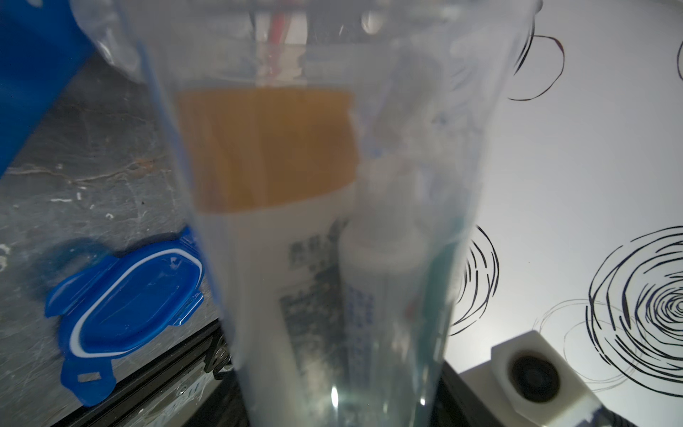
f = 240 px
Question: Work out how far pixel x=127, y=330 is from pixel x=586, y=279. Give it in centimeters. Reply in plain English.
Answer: Taking depth into account, pixel x=127, y=330 and pixel x=586, y=279 are 75 centimeters apart.

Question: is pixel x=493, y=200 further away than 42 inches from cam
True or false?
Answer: False

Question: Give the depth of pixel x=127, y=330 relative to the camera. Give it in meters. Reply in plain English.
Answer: Pixel x=127, y=330 appears at a camera distance of 0.17 meters.

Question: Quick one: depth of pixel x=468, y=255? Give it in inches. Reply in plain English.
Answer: From where the picture was taken, pixel x=468, y=255 is about 22 inches away.

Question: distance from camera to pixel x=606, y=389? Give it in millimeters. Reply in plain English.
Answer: Seen from the camera, pixel x=606, y=389 lies at a depth of 500 millimeters.

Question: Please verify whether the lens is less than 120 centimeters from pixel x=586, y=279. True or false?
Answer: True

